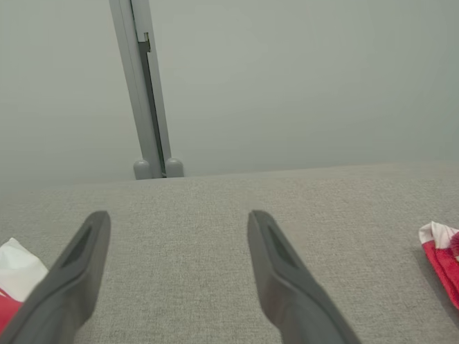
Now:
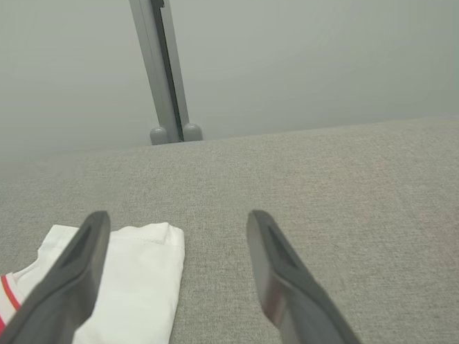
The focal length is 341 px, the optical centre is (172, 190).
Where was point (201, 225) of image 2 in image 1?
[179, 259]
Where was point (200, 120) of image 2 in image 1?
[182, 154]
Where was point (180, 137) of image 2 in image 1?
[162, 171]
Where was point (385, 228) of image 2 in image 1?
[341, 265]
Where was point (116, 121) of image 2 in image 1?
[101, 152]
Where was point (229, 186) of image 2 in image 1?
[205, 222]
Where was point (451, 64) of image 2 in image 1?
[410, 112]
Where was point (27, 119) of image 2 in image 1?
[13, 147]
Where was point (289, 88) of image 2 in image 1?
[265, 128]
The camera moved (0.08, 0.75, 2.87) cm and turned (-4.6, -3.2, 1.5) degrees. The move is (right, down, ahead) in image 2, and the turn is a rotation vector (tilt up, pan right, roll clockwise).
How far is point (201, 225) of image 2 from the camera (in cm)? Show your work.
In image 1: (179, 259)
Lens distortion: small
Corrected for the turn = (179, 259) rotated by (4.6, 3.2, -1.5) degrees = (199, 231)
Shift in y = 231 - 225 = 6 px, too small to triangulate
Depth: about 27.4 cm
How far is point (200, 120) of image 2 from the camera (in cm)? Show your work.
In image 1: (182, 154)
Lens distortion: small
Corrected for the turn = (182, 154) rotated by (4.6, 3.2, -1.5) degrees = (200, 125)
Shift in y = 125 - 120 = 5 px, too small to triangulate
Depth: about 72.9 cm
